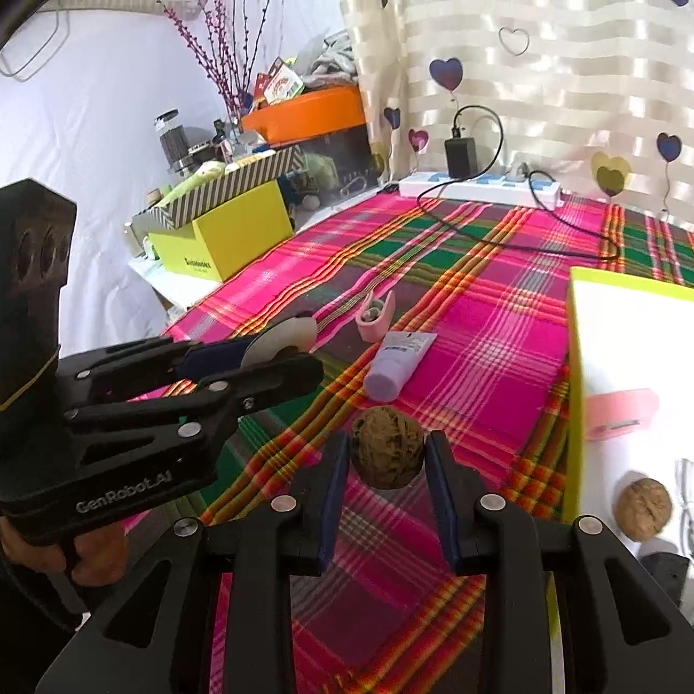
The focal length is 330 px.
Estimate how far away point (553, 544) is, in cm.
6.3
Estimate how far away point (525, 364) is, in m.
0.202
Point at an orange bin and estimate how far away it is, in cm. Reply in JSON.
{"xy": [306, 115], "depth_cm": 40.8}
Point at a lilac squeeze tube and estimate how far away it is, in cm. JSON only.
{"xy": [398, 359], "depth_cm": 20.0}
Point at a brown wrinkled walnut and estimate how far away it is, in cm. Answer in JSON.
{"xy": [386, 447], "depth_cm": 11.1}
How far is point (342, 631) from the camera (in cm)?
11.0
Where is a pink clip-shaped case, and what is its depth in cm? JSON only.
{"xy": [377, 316], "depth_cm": 25.2}
